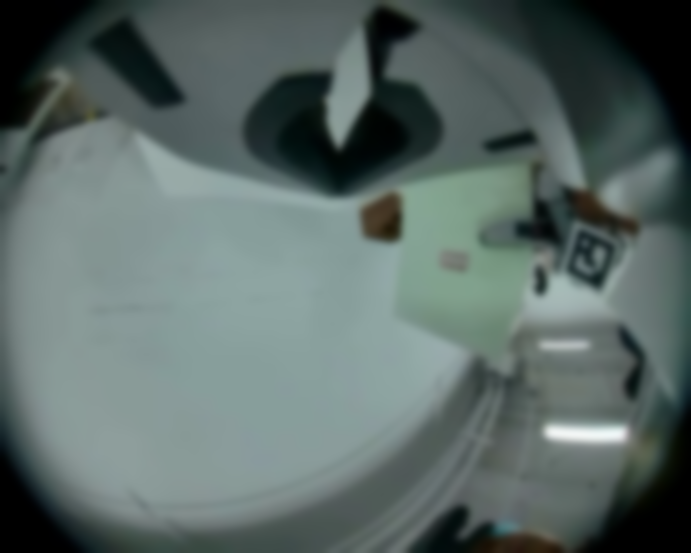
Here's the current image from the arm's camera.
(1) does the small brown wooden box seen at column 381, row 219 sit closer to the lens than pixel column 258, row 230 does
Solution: yes
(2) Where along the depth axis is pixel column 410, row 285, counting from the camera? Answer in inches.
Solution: 12.6 in or so.
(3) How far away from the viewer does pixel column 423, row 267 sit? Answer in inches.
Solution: I'd estimate 11.5 in.
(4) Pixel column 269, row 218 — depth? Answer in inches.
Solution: Depth: 25.2 in.
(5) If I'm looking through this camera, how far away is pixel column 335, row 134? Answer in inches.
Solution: Maybe 10.1 in.
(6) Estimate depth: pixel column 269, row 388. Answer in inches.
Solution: I'd estimate 22.8 in.
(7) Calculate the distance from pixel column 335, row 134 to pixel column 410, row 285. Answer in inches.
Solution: That's roughly 13.4 in.
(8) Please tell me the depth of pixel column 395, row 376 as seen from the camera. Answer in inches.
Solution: The depth is 39.0 in.
